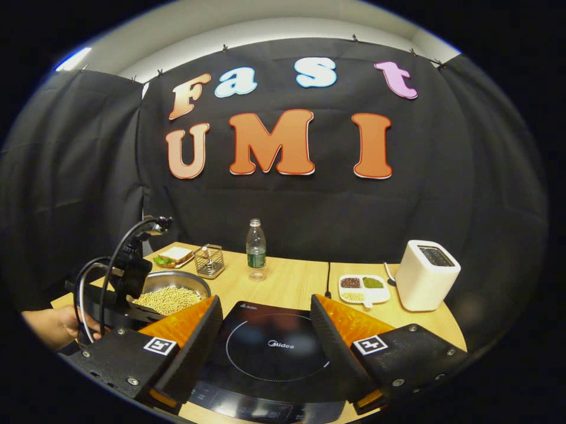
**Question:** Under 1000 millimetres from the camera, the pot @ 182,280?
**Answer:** Yes.

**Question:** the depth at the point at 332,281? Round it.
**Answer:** 57 centimetres.

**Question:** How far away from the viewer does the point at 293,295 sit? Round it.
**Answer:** 50 centimetres.

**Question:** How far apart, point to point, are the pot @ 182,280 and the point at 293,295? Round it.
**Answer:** 33 centimetres.

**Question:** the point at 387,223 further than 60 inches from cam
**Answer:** No.

